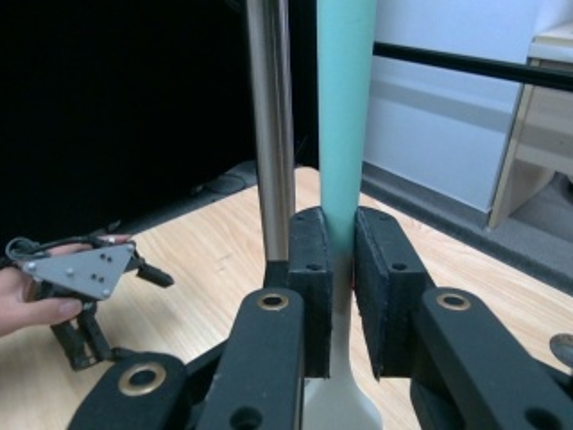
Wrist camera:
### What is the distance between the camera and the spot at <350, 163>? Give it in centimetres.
8.9 centimetres

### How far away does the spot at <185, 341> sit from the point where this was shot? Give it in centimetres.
45.2 centimetres

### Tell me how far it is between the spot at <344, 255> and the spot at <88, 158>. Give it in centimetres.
140.1 centimetres

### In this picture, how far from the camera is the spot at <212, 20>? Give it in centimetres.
137.7 centimetres

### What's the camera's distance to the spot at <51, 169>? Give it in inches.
49.6 inches

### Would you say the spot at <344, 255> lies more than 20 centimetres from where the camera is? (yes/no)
No

